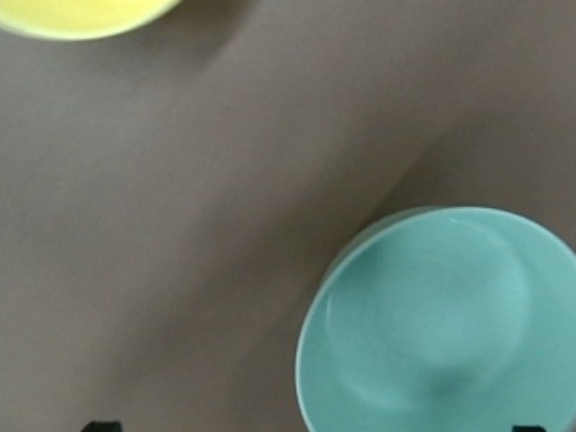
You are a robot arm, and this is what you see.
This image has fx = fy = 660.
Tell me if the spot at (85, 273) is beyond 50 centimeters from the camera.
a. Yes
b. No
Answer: b
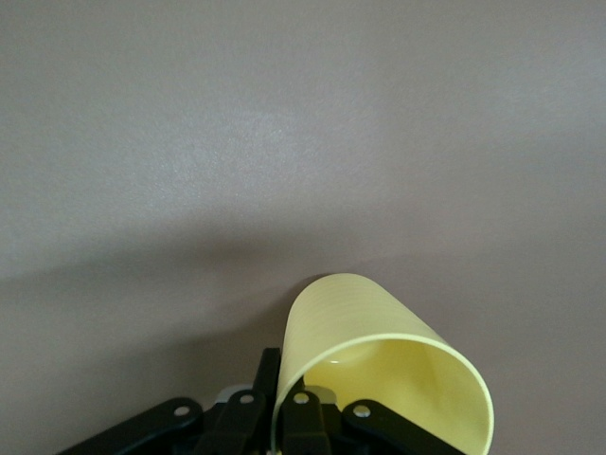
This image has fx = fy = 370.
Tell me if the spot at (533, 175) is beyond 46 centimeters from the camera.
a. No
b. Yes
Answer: a
